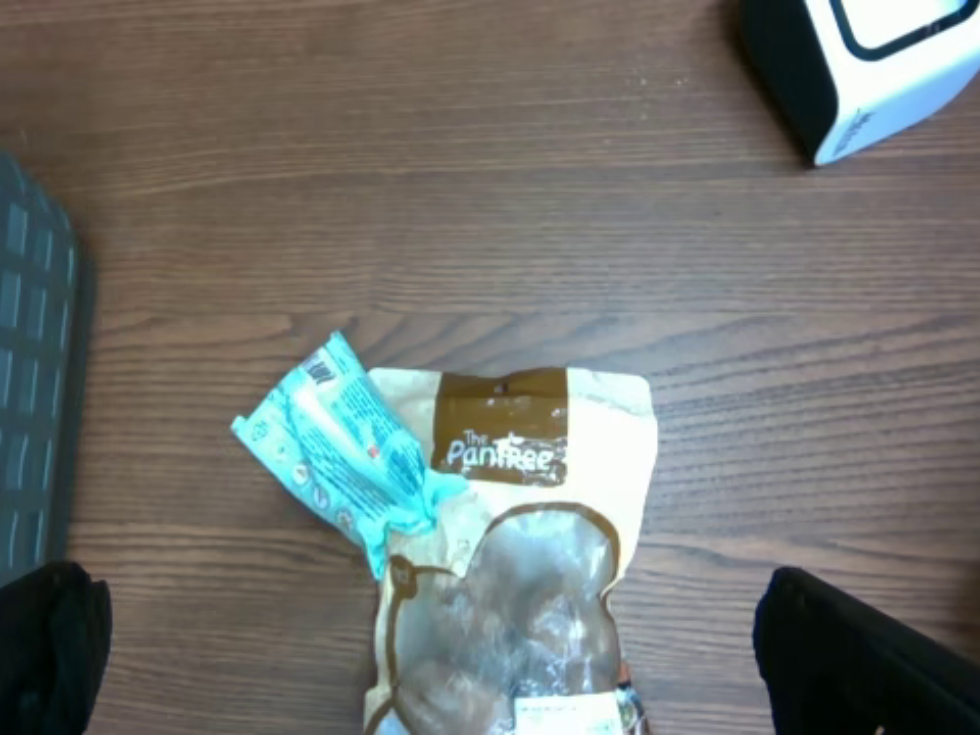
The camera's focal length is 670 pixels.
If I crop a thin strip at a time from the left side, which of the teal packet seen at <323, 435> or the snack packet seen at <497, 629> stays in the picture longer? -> The snack packet
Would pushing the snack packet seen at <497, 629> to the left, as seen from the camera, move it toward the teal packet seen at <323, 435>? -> Yes
